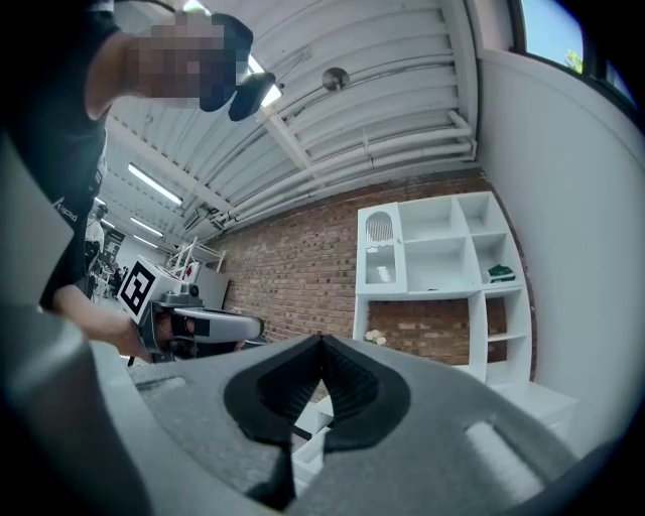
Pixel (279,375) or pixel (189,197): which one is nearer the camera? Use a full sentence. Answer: For pixel (279,375) versus pixel (189,197), closer to the camera is pixel (279,375).
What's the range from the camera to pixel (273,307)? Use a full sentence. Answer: Relative to the camera, pixel (273,307) sits at a depth of 1.64 meters.
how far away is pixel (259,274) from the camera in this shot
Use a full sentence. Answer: The camera sees pixel (259,274) at a depth of 1.98 meters.
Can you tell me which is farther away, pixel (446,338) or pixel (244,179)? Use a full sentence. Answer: Of the two, pixel (446,338) and pixel (244,179), the farther is pixel (244,179).
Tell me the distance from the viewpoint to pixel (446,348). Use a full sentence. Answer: From the lens, pixel (446,348) is about 0.77 meters away.
